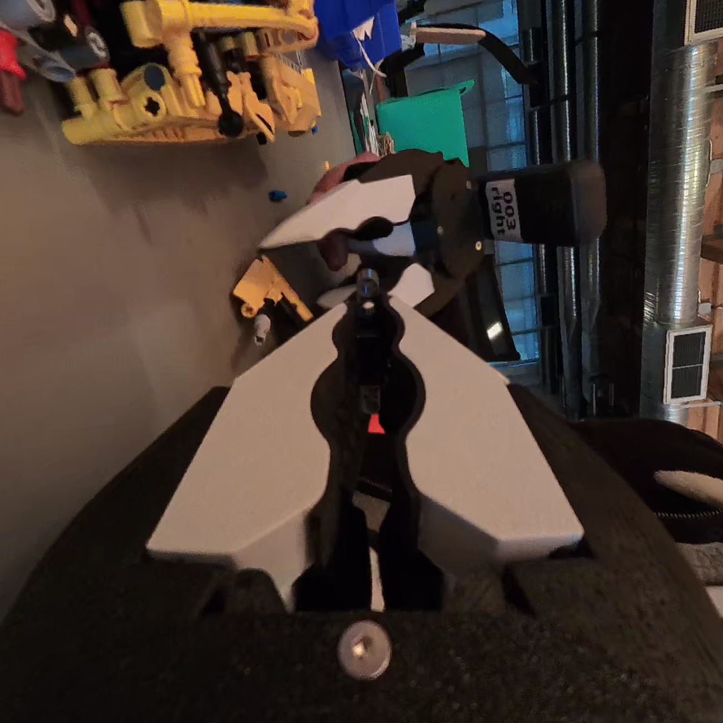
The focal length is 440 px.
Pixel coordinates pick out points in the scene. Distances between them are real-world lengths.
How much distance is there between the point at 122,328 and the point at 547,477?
12.8 cm

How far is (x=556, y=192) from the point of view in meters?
0.231

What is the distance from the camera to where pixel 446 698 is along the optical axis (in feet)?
0.155

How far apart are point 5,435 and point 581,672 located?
0.116 metres

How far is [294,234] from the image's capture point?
21.4cm

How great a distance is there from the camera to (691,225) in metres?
3.180

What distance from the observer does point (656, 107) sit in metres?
3.071

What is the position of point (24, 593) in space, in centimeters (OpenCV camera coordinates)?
(-4.4, 3.0, 6.1)

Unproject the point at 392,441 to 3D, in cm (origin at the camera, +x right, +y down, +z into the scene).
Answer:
(2.9, 6.7, 38.7)

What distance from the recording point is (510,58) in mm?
1373

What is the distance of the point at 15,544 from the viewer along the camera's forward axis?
0.332ft

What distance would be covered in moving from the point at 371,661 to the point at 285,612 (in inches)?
0.47

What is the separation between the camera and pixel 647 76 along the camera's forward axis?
3946 mm

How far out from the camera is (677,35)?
8.925ft

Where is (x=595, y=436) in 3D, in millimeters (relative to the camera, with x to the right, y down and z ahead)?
(211, 64, 390)
